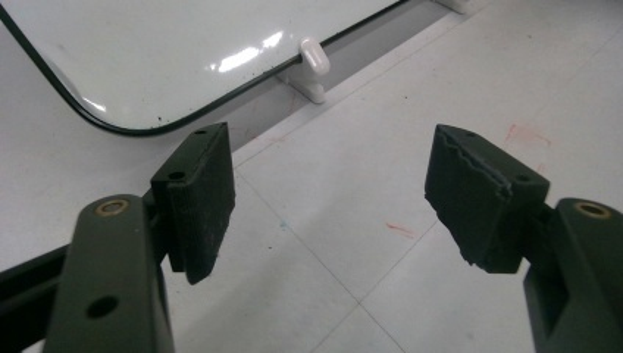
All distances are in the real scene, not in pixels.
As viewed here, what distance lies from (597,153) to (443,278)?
139 mm

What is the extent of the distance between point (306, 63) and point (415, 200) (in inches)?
3.79

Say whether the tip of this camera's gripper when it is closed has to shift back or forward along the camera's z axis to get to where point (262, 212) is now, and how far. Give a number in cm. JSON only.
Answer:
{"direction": "forward", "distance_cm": 5.2}

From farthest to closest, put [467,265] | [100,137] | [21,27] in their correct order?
[100,137]
[467,265]
[21,27]

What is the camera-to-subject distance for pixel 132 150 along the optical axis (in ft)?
0.577

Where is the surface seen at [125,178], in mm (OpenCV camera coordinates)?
(-97, 1, 166)

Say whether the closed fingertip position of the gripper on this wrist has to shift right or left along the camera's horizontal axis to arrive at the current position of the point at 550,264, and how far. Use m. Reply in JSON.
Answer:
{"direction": "right", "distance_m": 0.045}

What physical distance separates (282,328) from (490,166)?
0.330 feet

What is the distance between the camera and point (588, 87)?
0.229 metres

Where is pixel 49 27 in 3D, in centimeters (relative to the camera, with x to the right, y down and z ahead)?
(-10.3, -5.9, 12.4)

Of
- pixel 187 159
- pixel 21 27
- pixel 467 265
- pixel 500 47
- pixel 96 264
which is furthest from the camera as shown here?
pixel 500 47

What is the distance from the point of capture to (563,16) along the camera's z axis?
0.280m

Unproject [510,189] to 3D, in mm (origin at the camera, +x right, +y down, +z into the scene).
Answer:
(46, 3, 73)

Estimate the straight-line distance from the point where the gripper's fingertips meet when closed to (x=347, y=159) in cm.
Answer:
7.5

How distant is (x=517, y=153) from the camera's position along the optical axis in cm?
19.1

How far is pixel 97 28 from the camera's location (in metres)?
0.132

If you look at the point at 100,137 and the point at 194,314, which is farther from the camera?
the point at 100,137

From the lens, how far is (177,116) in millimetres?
147

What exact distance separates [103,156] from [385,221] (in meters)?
0.155

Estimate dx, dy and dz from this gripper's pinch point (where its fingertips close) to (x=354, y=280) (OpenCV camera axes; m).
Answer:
(0.015, 0.051, 0.037)

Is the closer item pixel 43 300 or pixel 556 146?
pixel 43 300

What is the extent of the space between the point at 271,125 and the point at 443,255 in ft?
0.385

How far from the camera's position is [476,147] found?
89 millimetres

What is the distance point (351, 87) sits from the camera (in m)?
0.213

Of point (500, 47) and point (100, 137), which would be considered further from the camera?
point (500, 47)

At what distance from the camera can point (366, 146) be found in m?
0.187

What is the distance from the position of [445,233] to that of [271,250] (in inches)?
3.44
